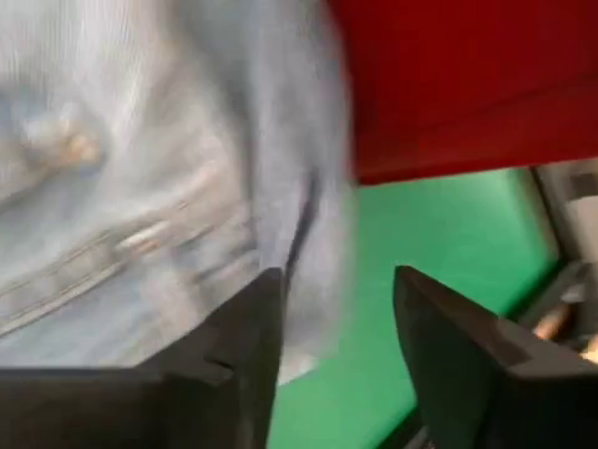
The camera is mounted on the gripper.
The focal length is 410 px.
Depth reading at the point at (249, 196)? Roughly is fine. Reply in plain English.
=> The distance from the camera to the point at (249, 196) is 24 cm.
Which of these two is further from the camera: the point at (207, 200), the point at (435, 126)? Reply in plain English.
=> Looking at the point at (207, 200) and the point at (435, 126), the one further back is the point at (207, 200).
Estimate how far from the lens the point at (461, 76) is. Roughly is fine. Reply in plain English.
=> Relative to the camera, the point at (461, 76) sits at a depth of 14 cm.
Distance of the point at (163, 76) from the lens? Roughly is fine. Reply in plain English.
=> The camera is separated from the point at (163, 76) by 23 cm.
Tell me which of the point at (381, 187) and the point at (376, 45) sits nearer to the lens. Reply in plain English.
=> For the point at (381, 187) versus the point at (376, 45), closer to the camera is the point at (376, 45).
